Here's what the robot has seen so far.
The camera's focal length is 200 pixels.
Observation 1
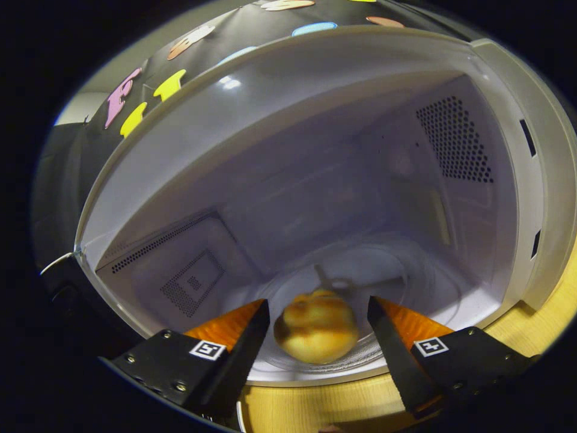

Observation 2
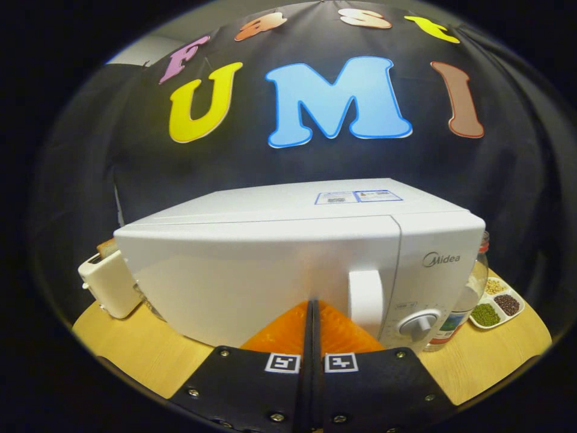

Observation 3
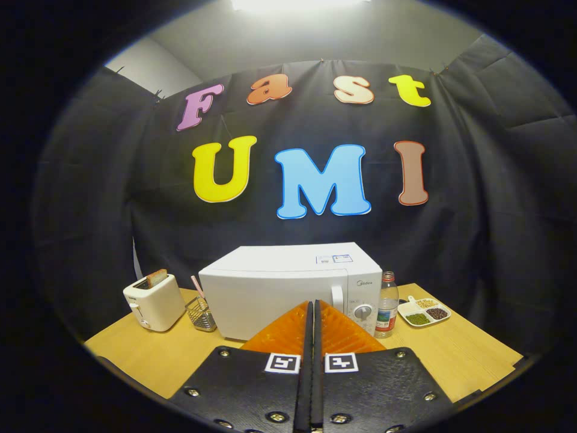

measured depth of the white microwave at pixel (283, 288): 36.2 cm
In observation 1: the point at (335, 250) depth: 27.5 cm
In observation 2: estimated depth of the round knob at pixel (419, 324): 11.5 cm
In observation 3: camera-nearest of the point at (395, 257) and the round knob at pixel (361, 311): the round knob at pixel (361, 311)
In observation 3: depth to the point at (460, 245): 56.2 cm
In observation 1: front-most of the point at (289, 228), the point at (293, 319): the point at (293, 319)
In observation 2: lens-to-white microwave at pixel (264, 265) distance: 12.7 cm
